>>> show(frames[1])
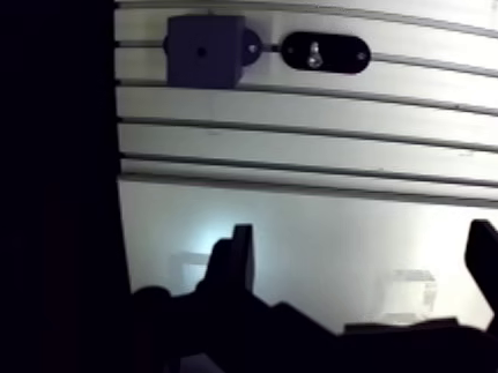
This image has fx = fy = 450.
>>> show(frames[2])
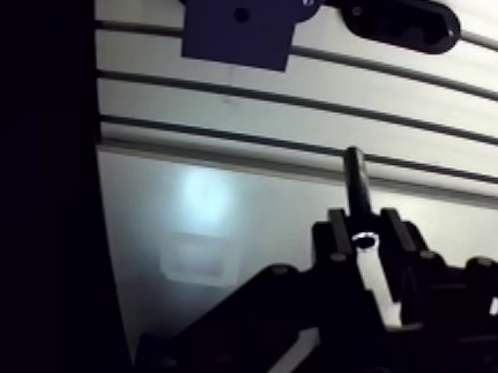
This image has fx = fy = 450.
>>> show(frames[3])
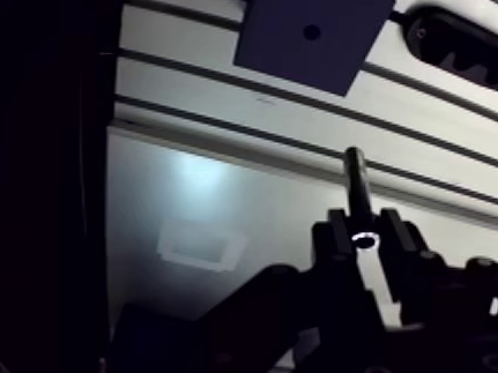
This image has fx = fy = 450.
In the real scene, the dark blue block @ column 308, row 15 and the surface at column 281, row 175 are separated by 21.0 centimetres, point to point.
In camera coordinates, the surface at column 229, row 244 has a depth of 52.0 centimetres.
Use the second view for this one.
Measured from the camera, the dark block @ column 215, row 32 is 28.6 centimetres away.
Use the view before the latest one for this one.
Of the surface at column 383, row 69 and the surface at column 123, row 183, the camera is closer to the surface at column 383, row 69.
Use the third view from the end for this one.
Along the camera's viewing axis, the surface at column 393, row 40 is 48.5 centimetres out.
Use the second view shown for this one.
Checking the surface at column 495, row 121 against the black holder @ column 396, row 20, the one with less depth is the black holder @ column 396, row 20.
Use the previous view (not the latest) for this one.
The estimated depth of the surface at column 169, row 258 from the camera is 54.2 centimetres.
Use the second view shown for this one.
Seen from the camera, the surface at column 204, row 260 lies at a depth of 54.1 centimetres.
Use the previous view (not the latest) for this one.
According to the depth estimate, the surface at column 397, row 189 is 45.2 centimetres from the camera.
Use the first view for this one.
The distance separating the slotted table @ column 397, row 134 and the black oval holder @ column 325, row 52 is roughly 13.9 centimetres.
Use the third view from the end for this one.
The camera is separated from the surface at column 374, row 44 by 49.0 centimetres.
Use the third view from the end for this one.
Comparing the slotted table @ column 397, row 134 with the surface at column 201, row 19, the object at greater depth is the slotted table @ column 397, row 134.
